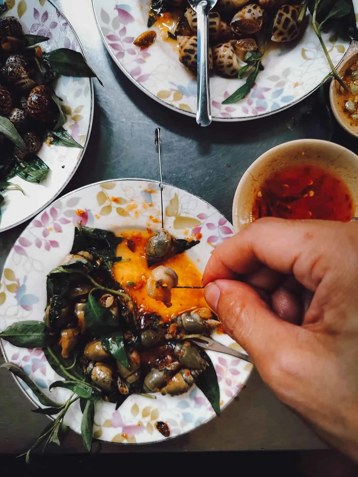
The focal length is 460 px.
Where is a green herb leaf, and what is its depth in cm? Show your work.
Location: (209, 383)
Edge pixels: (202, 348), (217, 415)
Apparent span = √((217 - 202)² + (415 - 348)²) = 69 px
Actual span ≈ 4.9 cm
Depth = focal length × actual span / apparent span = 460 × 4.9 / 69 = 32.7 cm
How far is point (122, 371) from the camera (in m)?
0.329
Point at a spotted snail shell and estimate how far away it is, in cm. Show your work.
Location: (213, 25)
Edge pixels: (184, 13), (231, 35)
Apparent span = √((231 - 184)² + (35 - 13)²) = 52 px
Actual span ≈ 3.7 cm
Depth = focal length × actual span / apparent span = 460 × 3.7 / 52 = 32.7 cm
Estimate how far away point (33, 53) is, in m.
0.339
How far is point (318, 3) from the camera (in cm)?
32.6
